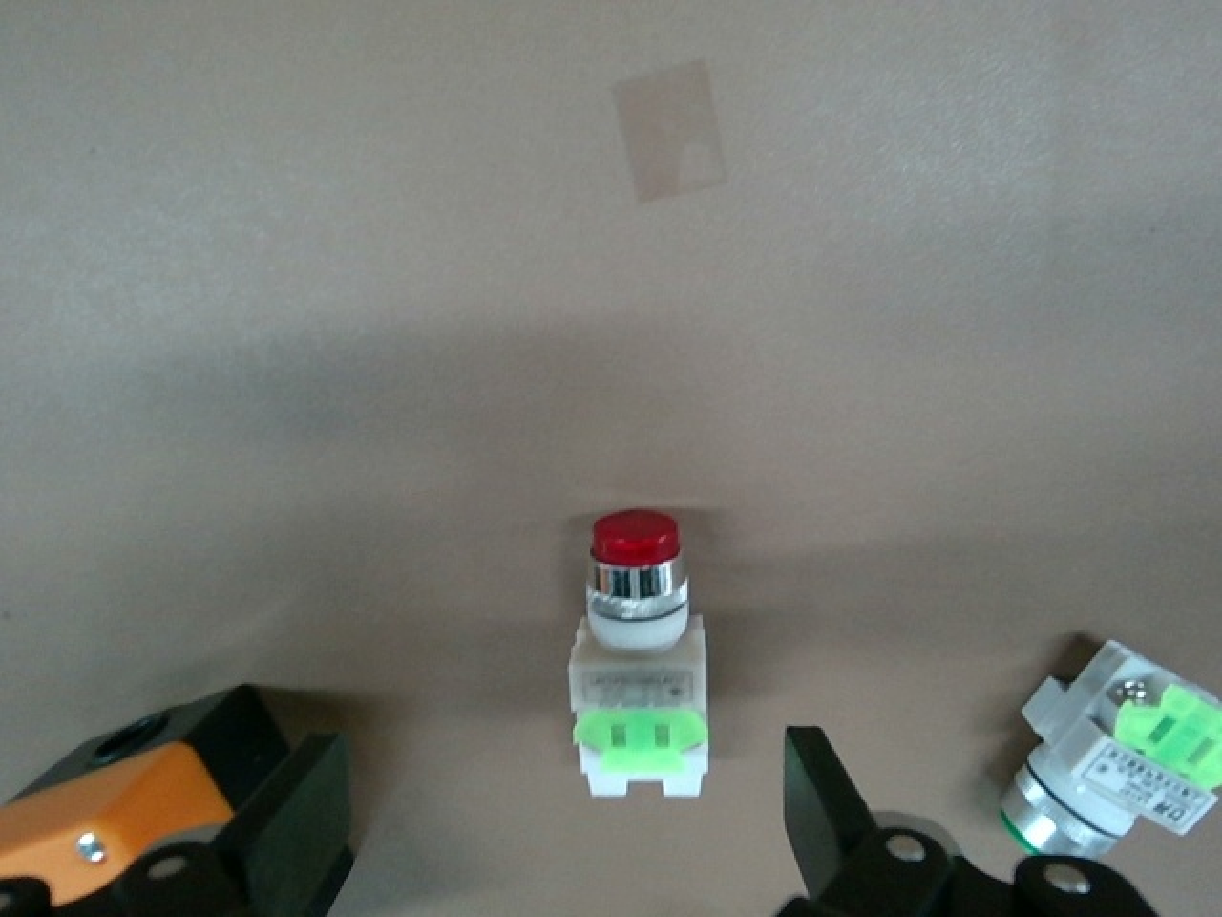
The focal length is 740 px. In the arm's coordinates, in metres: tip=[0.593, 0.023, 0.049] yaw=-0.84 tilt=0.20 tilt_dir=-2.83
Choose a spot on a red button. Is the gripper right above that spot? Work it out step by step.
Red button: at (644, 660)
Going straight down, the gripper lands at: (588, 665)
Offset right in the image ≈ 0.015 m
Offset up in the image ≈ 0.002 m
Image right, in the arm's axes = (cos(yaw), sin(yaw)) = (cos(-0.84), sin(-0.84)) = (0.667, -0.745)
Image up, in the arm's axes = (-sin(yaw), cos(yaw)) = (0.745, 0.667)
Move = offset right * image right + offset up * image up = 0.015 * (0.667, -0.745) + 0.002 * (0.745, 0.667) = (0.011, -0.010) m
Target = tip + move = (0.593, 0.023) + (0.011, -0.010) = (0.604, 0.013) m
Distance to move = sqrt(0.011^2 + (-0.010)^2) = 0.015 m
Lined up (within 0.02 m)? 0.015 < 0.02, so yes
